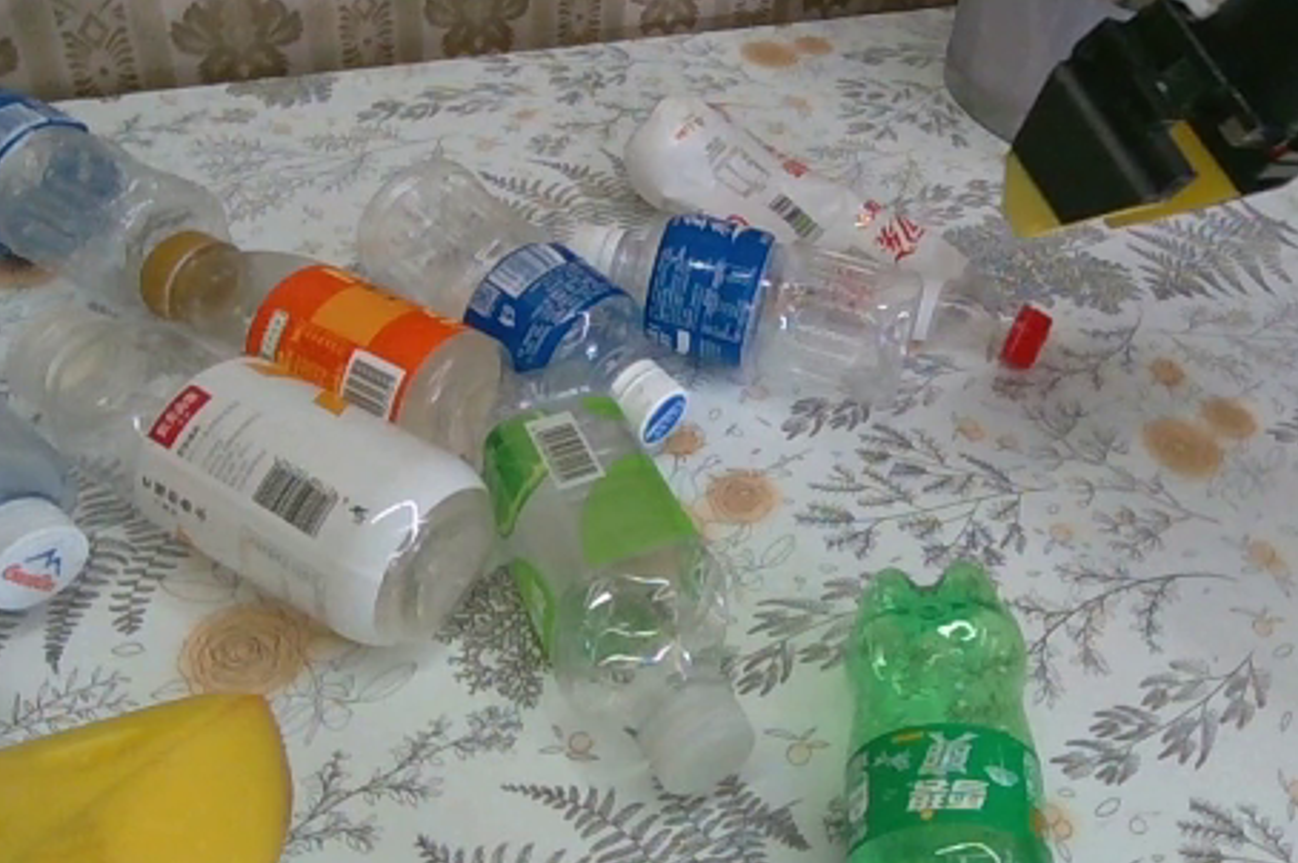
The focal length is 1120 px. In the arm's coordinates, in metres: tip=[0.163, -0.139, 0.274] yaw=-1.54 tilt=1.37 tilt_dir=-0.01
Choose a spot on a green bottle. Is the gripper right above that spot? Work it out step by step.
Green bottle: at (942, 784)
Spot straight below the gripper: below the image
Error right in the image ≈ 0.070 m
Error up in the image ≈ 0.116 m
Image right, in the arm's axes = (cos(yaw), sin(yaw)) = (cos(-1.54), sin(-1.54)) = (0.031, -1.000)
Image up, in the arm's axes = (-sin(yaw), cos(yaw)) = (1.000, 0.031)
Move = error right × image right + error up × image up = 0.070 × (0.031, -1.000) + 0.116 × (1.000, 0.031) = (0.118, -0.066) m
Goal = tip + move = (0.163, -0.139) + (0.118, -0.066) = (0.281, -0.205) m
Length of the move = √(0.118² + (-0.066)²) = 0.135 m
Lined up (within 0.02 m)? 0.135 ≥ 0.02, so no
